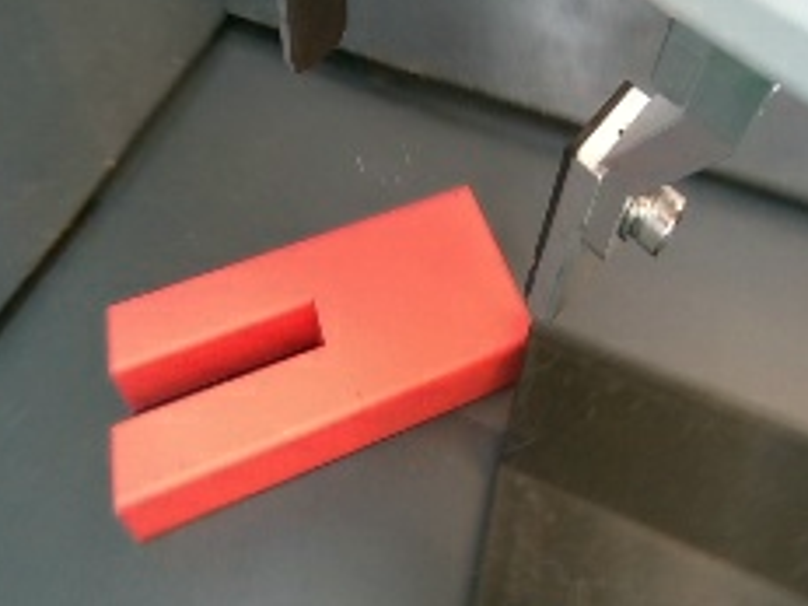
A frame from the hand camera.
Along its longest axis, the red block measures 0.149 metres.
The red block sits 0.205 metres from the camera.
